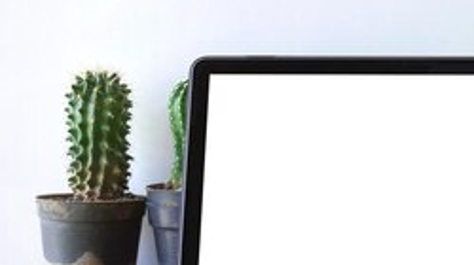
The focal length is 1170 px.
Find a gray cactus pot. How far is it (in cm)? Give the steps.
Position in the image: (90, 241)
Edge pixels: (42, 228), (135, 254)
Size in pixels = √((135 − 42)² + (254 − 228)²) = 97 px
True size ≈ 7.6 cm
Depth = focal length × true size ÷ size in pixels = 1170 × 7.6 ÷ 97 = 91.7 cm
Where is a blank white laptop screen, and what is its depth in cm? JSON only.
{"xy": [402, 211], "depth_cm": 78.9}
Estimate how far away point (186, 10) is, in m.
1.01
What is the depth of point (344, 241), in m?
0.78
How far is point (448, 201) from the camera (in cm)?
79.1
